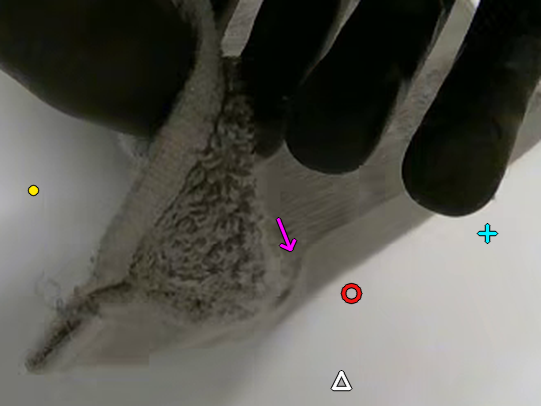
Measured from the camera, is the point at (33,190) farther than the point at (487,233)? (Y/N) N
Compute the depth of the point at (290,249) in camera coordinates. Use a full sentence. The point at (290,249) lies at roughly 28.2 cm from the camera.
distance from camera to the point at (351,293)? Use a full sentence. In this image, the depth of the point at (351,293) is roughly 28.6 cm.
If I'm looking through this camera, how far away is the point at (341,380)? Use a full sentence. Seen from the camera, the point at (341,380) lies at a depth of 26.8 cm.
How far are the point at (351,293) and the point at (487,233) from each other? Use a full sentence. The vector from the point at (351,293) to the point at (487,233) has a length of 10.1 cm.
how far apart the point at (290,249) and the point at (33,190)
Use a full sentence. In the real scene, the point at (290,249) and the point at (33,190) are separated by 10.9 cm, point to point.
